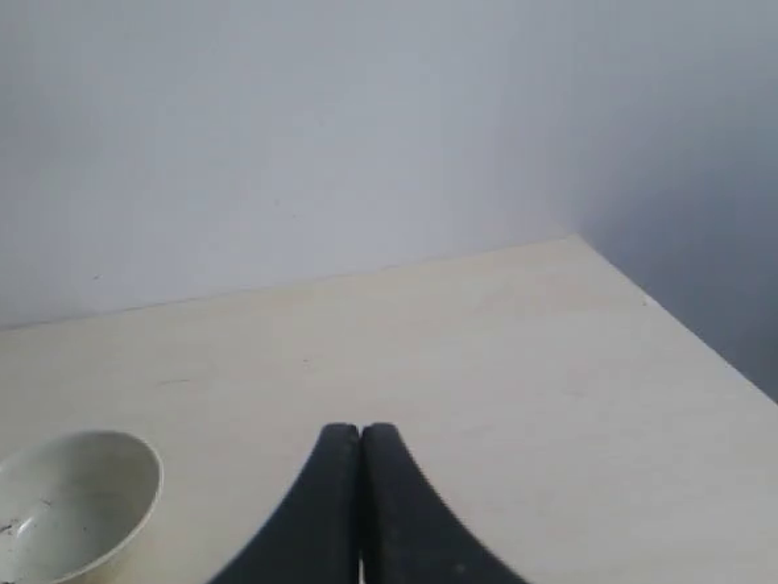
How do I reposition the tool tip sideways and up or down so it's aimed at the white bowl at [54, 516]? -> Shift it 0.202 metres to the left and 0.226 metres down.
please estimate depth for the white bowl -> 0.447 metres from the camera.
